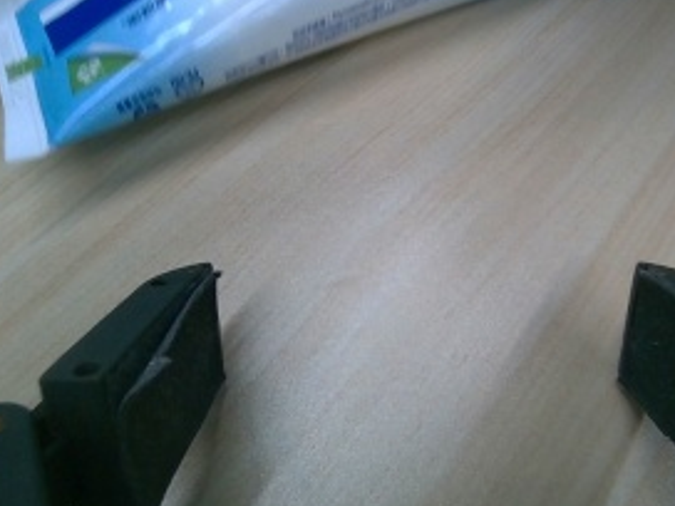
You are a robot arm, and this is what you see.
Q: Depth to the spot at pixel 316,214, please.
A: 12.3 cm
Q: What's the camera depth reading for the spot at pixel 423,408?
A: 10.1 cm
Q: At what distance from the camera does the spot at pixel 338,152 appear?
A: 13.2 cm
Q: the depth at the spot at pixel 666,229?
A: 11.8 cm
Q: Which is closer to the camera if you compare the spot at pixel 351,316 and the spot at pixel 393,65?
A: The spot at pixel 351,316
